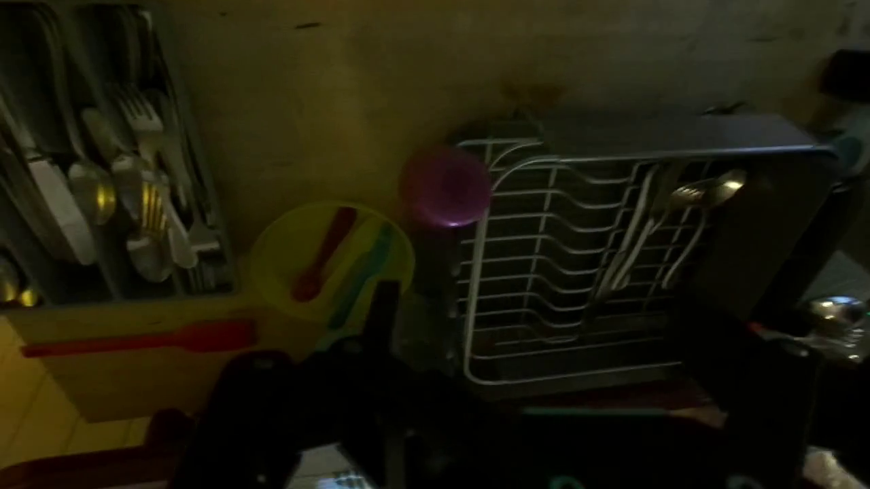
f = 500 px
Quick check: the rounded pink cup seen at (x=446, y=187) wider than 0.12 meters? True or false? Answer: false
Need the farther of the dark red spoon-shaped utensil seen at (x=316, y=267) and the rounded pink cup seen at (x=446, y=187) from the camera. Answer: the dark red spoon-shaped utensil
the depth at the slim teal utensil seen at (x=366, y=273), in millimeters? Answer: 596 millimeters
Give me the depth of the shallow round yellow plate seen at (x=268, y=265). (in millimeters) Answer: 573 millimeters
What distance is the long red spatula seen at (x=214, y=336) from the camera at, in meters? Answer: 0.630 meters
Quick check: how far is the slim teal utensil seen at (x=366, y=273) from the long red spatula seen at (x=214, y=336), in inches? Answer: 8.5 inches
